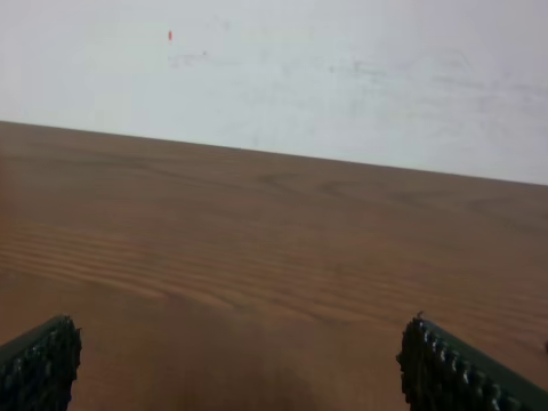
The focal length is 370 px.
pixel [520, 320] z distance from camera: 35.2 cm.
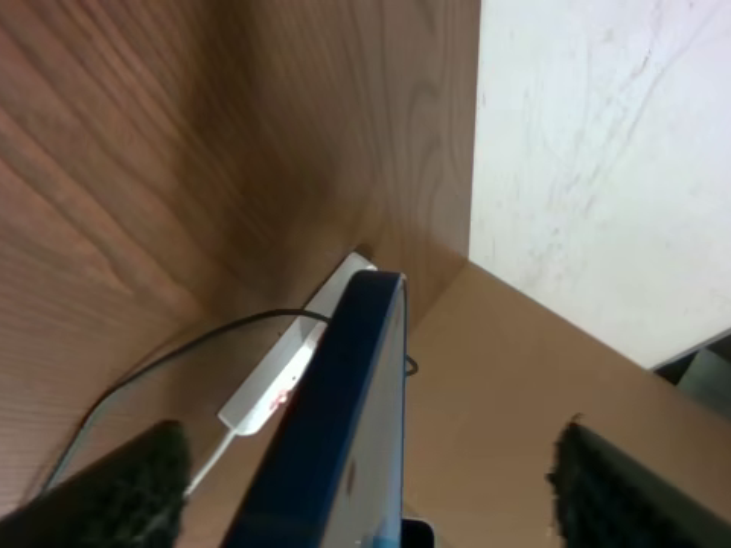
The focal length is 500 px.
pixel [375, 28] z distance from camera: 32.6 cm.
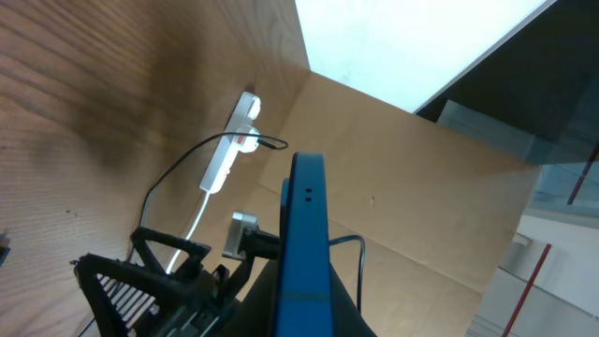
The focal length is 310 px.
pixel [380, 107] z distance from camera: 95.3 cm.
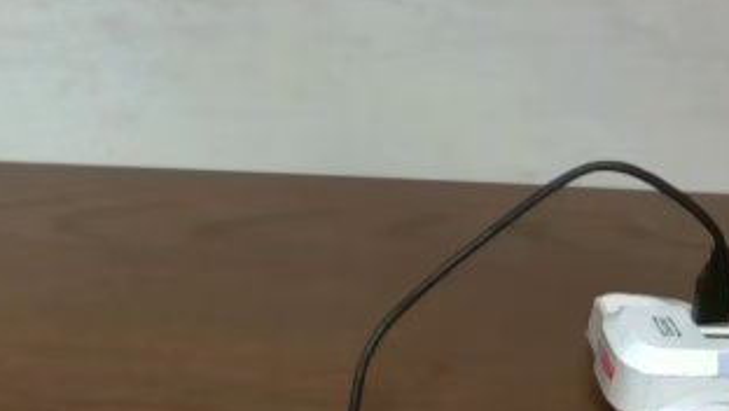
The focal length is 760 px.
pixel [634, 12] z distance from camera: 57.2 cm.
